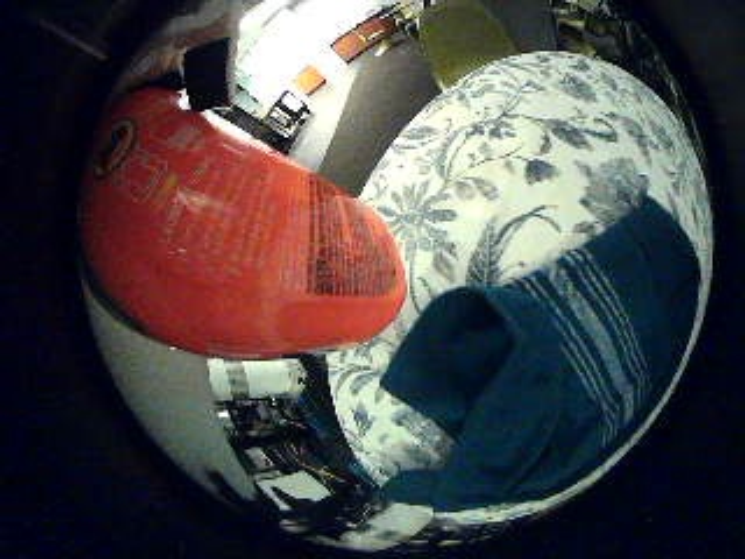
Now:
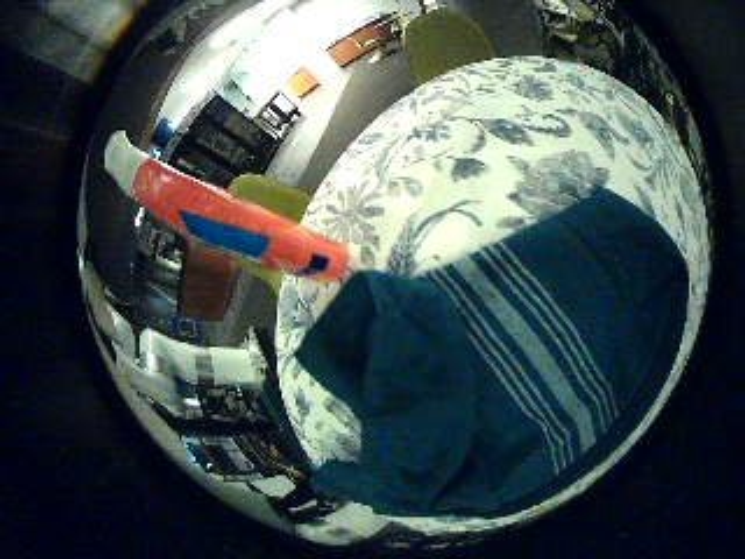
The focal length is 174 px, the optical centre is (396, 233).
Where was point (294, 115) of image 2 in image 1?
[303, 113]
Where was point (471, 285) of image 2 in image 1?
[558, 290]
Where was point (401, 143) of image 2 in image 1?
[461, 139]
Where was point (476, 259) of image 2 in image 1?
[563, 265]
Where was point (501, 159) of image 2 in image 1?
[569, 163]
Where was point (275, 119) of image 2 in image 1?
[285, 118]
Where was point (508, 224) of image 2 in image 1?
[582, 229]
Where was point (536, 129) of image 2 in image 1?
[591, 132]
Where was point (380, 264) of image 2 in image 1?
[461, 272]
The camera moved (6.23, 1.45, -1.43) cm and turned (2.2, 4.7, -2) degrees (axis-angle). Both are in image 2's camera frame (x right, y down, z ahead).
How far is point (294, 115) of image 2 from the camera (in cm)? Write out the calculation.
Same point in image 1: (303, 113)
Lens distortion: too large to triangulate
Depth by eye: about 314.8 cm
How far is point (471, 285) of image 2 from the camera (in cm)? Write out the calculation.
Same point in image 1: (558, 290)
Lens distortion: too large to triangulate
Depth by eye: about 12.6 cm
